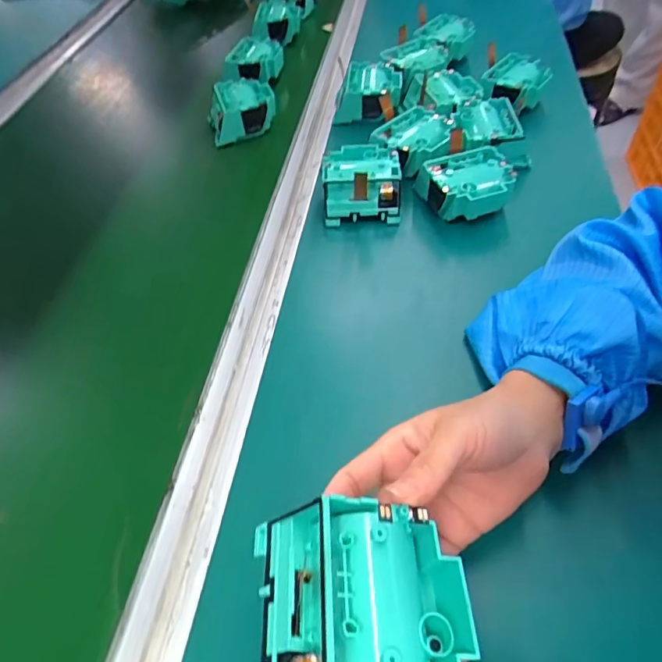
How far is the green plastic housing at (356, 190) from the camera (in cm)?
49.4
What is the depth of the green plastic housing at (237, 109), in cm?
60.1
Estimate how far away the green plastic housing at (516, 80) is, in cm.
57.8
